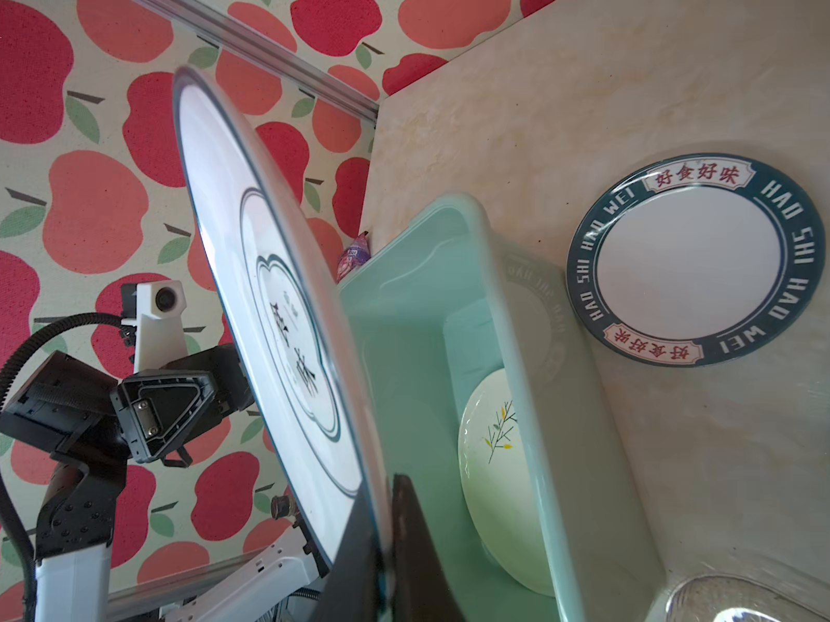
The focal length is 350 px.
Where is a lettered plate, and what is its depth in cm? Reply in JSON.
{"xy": [697, 249], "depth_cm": 31.4}
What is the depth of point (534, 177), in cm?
45.8
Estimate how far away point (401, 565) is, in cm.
6.7
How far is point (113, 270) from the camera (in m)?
0.601
